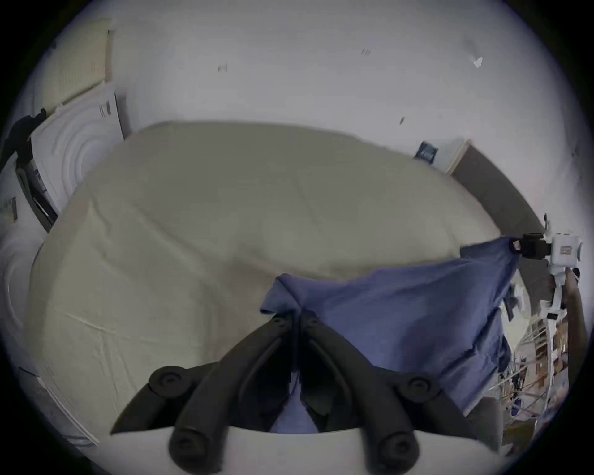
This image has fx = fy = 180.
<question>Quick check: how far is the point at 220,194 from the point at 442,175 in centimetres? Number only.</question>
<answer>134.6</answer>
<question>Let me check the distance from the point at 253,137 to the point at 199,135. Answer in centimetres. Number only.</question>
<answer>21.1</answer>
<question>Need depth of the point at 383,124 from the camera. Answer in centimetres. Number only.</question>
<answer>75.7</answer>
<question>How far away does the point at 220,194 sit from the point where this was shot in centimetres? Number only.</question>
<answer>31.9</answer>
